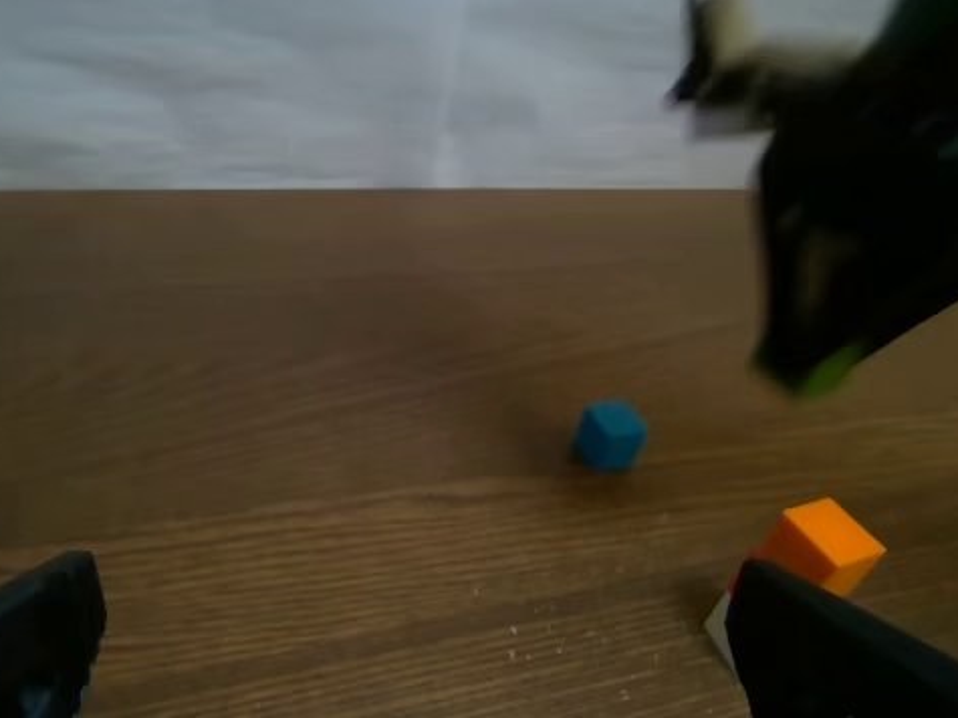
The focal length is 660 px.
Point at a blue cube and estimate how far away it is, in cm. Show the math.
Location: (608, 434)
Opposite edges: (575, 436), (646, 436)
Apparent span = 646 − 575 = 71 px
Real span ≈ 3.8 cm
Depth = focal length × real span / apparent span = 660 × 3.8 / 71 = 35.3 cm
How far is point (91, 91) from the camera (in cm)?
52.8
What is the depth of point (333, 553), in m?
0.299
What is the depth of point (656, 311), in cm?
51.6
